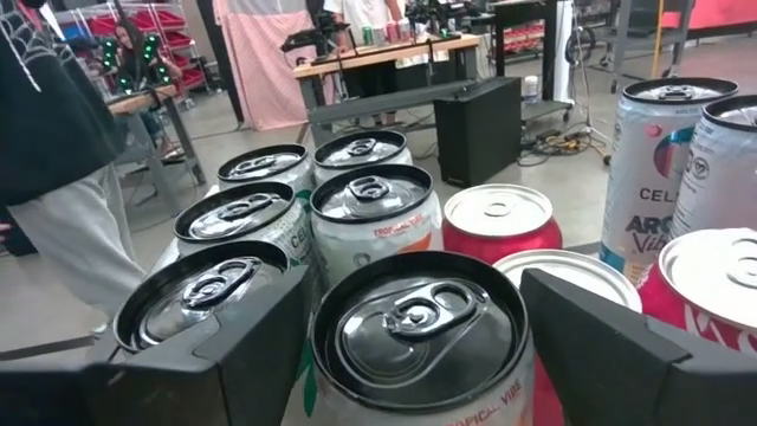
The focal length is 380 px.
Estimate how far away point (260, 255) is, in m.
0.138
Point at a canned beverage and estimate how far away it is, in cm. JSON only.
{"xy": [660, 104], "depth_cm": 20.7}
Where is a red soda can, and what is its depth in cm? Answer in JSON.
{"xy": [698, 285], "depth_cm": 13.0}
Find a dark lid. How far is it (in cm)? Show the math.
Pixel: (371, 194)
Endpoints: (311, 204), (432, 182)
Size in the image = √((432 − 311)² + (204 − 182)²) = 123 px
True size ≈ 5.3 cm
Depth = focal length × true size ÷ size in the image = 380 × 5.3 ÷ 123 = 16.4 cm
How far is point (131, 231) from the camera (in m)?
2.744
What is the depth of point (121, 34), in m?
3.012
